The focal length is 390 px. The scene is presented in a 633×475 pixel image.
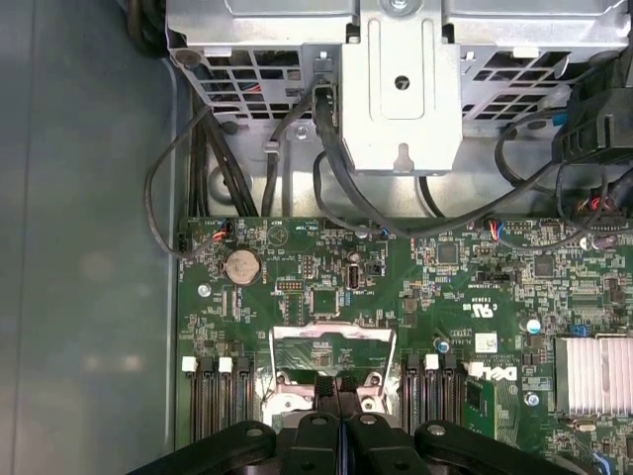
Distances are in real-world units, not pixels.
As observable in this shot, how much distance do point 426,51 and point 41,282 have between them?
16.1cm

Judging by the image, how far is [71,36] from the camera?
5.18 inches

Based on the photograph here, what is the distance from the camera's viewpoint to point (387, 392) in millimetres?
228

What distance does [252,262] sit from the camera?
230 mm

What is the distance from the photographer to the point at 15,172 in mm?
102

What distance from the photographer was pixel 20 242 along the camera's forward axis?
4.11 inches

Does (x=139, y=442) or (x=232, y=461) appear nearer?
(x=232, y=461)

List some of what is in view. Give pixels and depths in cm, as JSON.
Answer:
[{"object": "metal drive cage", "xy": [401, 89], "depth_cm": 15.9}]

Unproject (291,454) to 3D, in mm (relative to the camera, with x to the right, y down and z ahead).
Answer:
(-5, 51, 93)

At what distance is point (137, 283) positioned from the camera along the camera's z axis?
189mm

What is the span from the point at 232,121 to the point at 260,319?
12.5cm

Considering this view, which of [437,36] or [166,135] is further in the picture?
[166,135]

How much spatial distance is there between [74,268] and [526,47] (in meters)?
0.196

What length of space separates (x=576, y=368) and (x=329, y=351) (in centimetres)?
14.1

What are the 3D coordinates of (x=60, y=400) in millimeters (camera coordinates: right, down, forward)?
(-83, 52, 126)

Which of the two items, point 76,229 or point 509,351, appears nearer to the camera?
point 76,229

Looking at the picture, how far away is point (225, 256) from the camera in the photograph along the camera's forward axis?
236mm

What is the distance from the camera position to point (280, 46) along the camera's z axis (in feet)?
0.536
